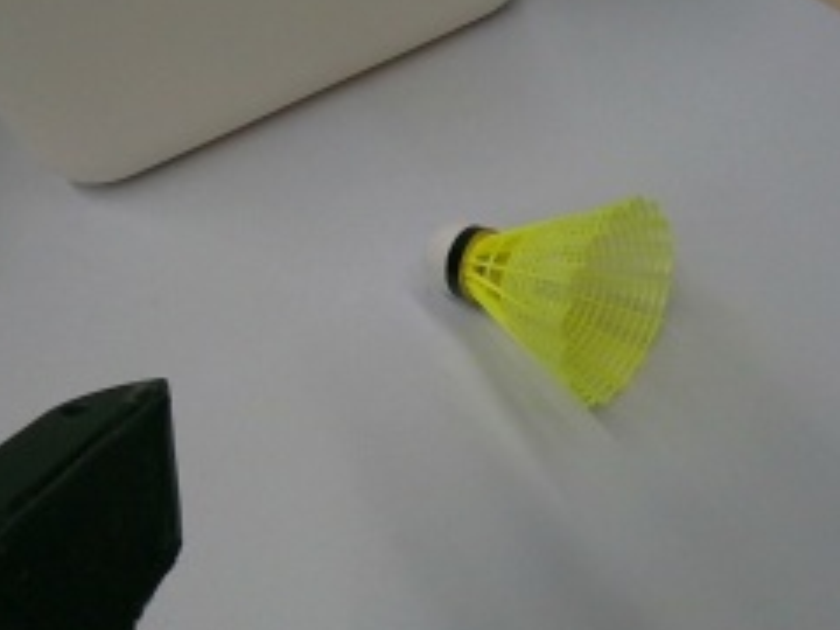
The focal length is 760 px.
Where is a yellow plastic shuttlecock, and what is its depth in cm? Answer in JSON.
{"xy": [568, 278], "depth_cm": 21.2}
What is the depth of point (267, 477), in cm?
24.3
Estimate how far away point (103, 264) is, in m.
0.30
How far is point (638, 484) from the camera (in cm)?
23.1
